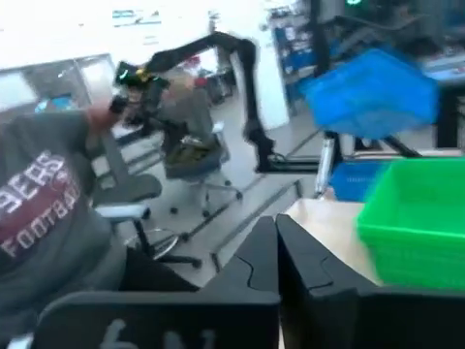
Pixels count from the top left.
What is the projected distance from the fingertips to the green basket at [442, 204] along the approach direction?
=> about 22.7 centimetres
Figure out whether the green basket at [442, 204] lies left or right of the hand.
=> right
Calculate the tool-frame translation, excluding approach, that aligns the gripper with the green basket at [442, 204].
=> 21.9 centimetres to the right / 9.9 centimetres down
